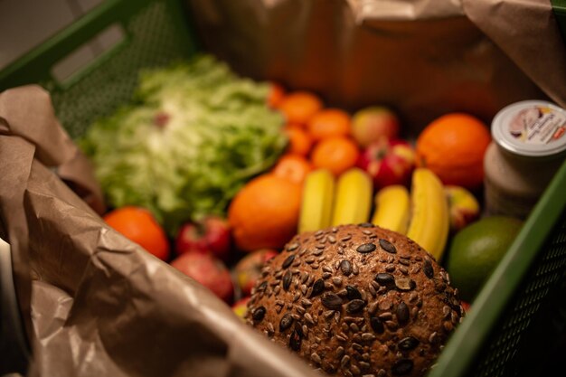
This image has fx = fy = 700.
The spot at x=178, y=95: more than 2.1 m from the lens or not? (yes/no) no
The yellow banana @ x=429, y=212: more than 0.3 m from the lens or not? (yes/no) yes
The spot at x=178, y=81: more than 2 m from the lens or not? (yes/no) no
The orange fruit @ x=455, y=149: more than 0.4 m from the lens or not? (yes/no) yes
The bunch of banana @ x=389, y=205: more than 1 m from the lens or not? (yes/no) no
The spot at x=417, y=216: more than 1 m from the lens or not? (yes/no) no
